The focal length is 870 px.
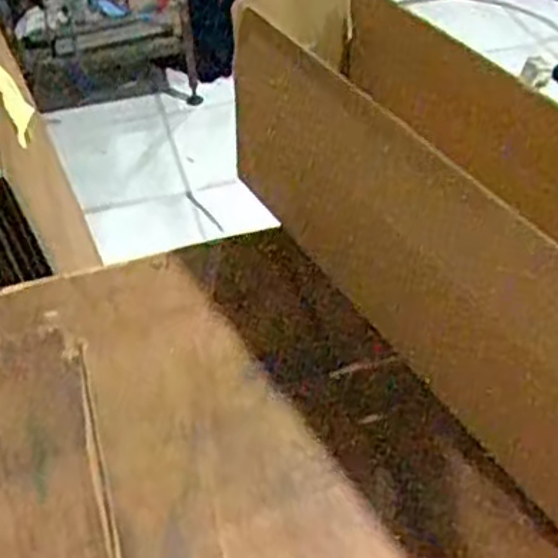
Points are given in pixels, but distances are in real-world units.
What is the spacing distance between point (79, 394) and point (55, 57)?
1.839 metres

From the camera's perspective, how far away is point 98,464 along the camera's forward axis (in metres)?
0.721

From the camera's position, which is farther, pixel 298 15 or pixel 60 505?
pixel 298 15

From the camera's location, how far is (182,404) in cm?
77.4

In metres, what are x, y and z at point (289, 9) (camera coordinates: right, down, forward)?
(0.010, -0.258, 0.823)

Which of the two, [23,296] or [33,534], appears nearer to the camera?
[33,534]

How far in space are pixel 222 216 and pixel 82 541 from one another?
1624 millimetres

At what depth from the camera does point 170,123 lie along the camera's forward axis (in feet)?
8.245

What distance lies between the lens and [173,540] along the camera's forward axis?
2.245 feet

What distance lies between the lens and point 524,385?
664 millimetres

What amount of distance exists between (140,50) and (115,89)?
18.8 cm

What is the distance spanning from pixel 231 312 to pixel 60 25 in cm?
173.8

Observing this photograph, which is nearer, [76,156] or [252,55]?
[252,55]

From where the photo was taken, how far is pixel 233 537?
688 mm

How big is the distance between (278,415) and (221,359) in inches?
3.33

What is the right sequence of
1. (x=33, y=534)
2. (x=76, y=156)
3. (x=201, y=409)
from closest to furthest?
(x=33, y=534) → (x=201, y=409) → (x=76, y=156)

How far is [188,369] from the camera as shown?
808mm

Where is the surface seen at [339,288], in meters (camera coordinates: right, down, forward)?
(0.059, 0.009, 0.851)

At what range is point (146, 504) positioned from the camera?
2.313 feet

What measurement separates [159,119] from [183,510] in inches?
76.74

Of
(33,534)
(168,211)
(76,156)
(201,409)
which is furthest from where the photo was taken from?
(76,156)

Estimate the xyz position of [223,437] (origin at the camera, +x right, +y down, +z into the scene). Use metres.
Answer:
(-0.047, 0.135, 0.752)

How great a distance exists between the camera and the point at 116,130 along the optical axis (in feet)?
8.111
